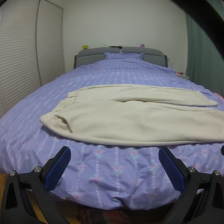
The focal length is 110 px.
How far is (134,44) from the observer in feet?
6.11

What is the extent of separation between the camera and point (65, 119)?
0.32 m

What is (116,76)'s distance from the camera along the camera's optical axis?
0.86 metres

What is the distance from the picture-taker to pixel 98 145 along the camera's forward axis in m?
0.28

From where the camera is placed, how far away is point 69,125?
1.019 ft

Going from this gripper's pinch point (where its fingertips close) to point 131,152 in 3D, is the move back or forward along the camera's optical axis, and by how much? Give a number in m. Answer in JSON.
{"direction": "forward", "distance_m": 0.133}

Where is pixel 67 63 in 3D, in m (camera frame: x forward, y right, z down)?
(2.161, -1.043, -1.147)

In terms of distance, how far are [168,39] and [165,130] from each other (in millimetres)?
2387

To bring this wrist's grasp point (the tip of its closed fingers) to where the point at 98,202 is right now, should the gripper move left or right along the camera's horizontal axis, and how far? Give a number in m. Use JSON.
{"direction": "left", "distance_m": 0.035}

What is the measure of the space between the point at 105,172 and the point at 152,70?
4.757 feet

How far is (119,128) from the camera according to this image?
0.31 metres

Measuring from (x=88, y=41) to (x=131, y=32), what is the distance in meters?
0.94

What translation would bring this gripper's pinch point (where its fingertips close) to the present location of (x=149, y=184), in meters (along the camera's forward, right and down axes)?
(0.059, 0.080, 0.123)

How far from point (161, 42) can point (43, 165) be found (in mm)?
2553

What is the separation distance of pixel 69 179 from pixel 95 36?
2429 mm

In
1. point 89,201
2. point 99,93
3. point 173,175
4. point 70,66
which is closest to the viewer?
point 173,175

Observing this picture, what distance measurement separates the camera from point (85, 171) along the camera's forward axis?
219 mm

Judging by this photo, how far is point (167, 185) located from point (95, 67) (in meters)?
1.60

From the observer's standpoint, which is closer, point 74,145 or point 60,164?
point 60,164

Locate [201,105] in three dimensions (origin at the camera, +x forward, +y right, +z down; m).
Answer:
(0.428, 0.485, -0.043)

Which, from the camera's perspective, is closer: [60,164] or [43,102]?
[60,164]

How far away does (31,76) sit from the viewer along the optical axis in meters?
1.22

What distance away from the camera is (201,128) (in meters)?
0.29

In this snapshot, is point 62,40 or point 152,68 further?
point 62,40

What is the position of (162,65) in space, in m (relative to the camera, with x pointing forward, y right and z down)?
(1.712, 0.951, -0.903)

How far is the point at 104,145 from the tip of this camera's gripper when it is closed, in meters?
0.17

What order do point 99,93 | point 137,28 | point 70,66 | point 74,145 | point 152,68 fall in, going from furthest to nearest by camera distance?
point 70,66 → point 137,28 → point 152,68 → point 99,93 → point 74,145
